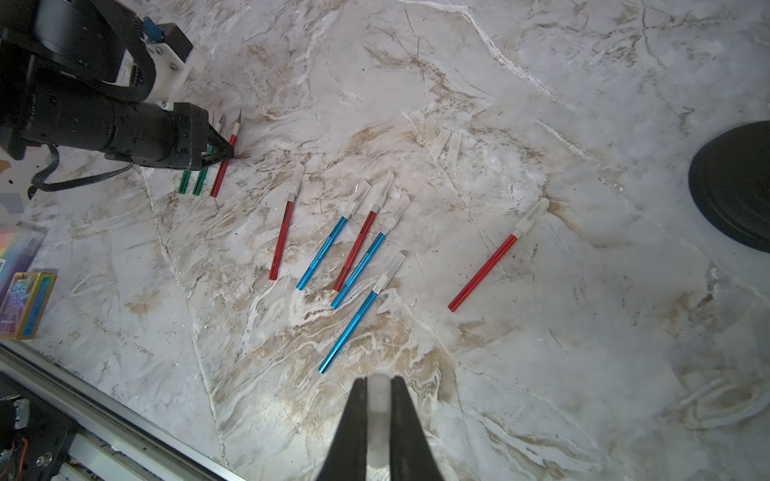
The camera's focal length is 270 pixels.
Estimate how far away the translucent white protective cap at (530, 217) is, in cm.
26.4
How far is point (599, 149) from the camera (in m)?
0.28
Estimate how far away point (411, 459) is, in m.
0.06
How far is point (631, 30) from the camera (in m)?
0.31
